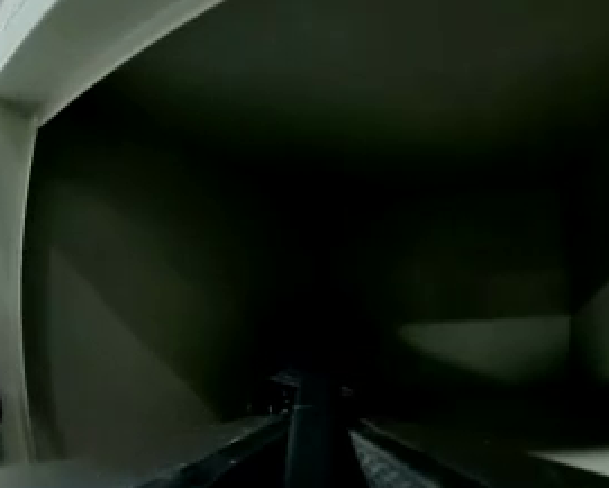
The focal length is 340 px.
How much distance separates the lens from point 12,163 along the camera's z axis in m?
0.106

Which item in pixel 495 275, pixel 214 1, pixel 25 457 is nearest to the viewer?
pixel 214 1

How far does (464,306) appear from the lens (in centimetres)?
37.2

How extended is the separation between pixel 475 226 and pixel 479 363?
0.162 m

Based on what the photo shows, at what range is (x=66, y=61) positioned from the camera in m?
0.088

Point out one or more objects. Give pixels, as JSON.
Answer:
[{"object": "umbrella", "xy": [308, 459]}]

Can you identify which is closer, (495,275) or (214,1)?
(214,1)

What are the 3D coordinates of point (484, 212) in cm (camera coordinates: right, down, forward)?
(21.0, -3.7, 36.7)

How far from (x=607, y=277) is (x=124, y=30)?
339 millimetres

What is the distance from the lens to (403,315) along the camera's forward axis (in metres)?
0.399

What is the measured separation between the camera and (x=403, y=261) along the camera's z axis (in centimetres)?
40.3

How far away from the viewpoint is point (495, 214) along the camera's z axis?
0.362 meters

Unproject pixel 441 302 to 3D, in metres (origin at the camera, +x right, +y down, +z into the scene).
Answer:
(0.163, 0.070, 0.383)

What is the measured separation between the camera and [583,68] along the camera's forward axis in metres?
0.143

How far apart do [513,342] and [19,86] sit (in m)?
0.459

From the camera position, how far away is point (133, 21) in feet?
0.251

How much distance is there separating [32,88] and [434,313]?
1.338ft
